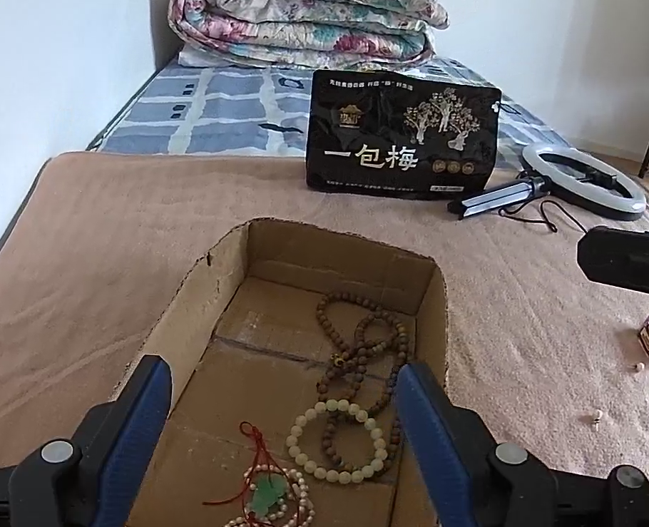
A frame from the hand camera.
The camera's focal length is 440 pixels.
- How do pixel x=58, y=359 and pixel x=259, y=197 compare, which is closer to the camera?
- Pixel x=58, y=359.
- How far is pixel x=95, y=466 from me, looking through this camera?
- 6.9 cm.
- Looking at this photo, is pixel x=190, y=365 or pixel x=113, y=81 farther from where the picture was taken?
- Pixel x=113, y=81.
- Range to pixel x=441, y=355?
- 27.4 cm.
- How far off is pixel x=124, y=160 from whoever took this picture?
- 53.3 cm.
